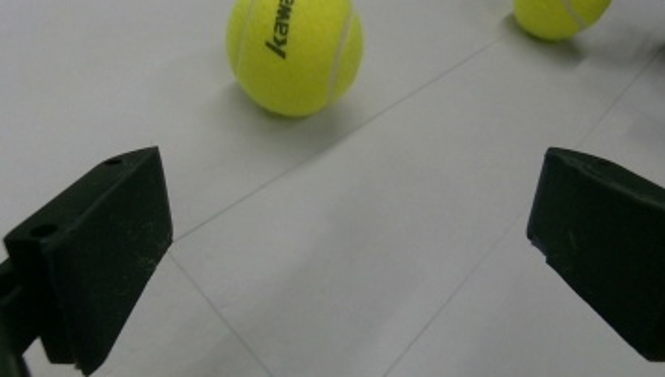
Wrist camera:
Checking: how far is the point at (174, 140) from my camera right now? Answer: ~18.3 centimetres
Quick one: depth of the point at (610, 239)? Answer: ~7.4 centimetres
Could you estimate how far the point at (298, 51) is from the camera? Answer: ~16.9 centimetres
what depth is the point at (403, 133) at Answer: ~22.2 centimetres
